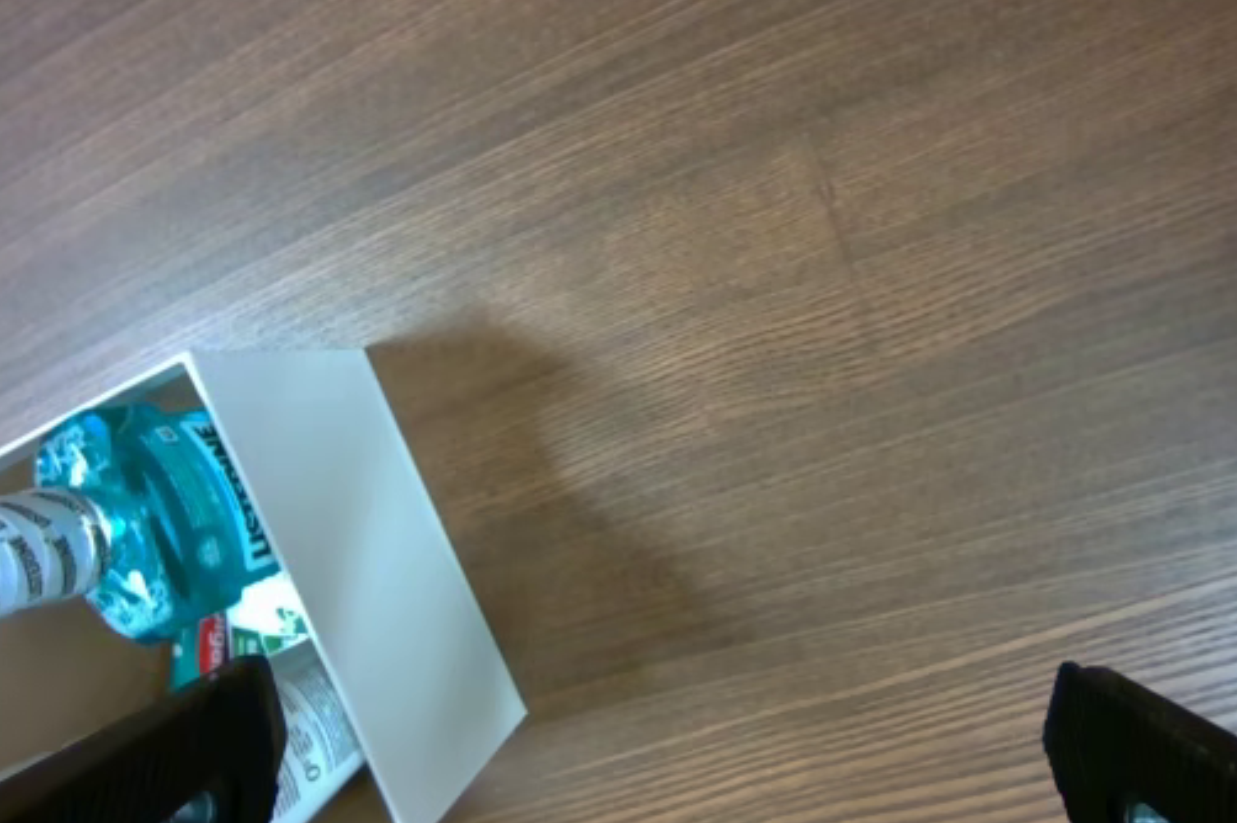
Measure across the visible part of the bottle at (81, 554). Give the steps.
True size ≈ 5.8 cm
Endpoints: (34, 459), (120, 631)
Apparent size = sqrt((120 - 34)^2 + (631 - 459)^2) = 192 px
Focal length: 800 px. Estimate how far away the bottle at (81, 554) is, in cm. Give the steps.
Depth = focal length * true size / apparent size = 800 * 5.8 / 192 = 24.2 cm
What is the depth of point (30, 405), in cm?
40.4
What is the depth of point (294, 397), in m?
0.306
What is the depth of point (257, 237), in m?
0.373
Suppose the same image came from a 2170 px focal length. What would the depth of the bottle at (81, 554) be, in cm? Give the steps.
Depth = focal length * true size / apparent size = 2170 * 5.8 / 192 = 65.6 cm
